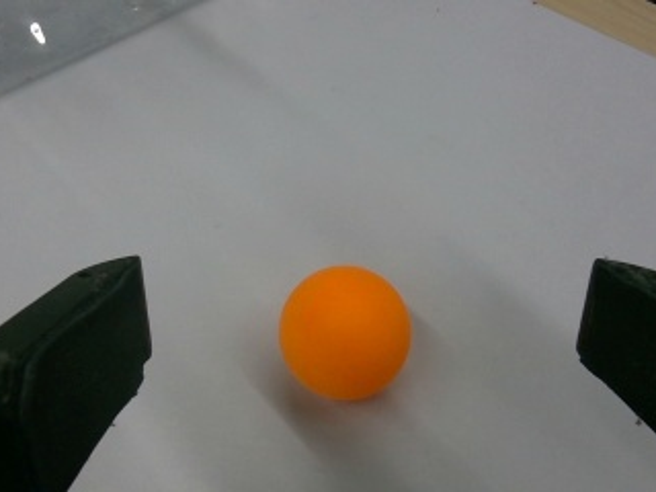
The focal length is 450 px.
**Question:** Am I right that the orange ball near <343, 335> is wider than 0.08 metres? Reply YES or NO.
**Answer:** NO

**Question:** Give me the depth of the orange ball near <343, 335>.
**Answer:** around 11.8 centimetres

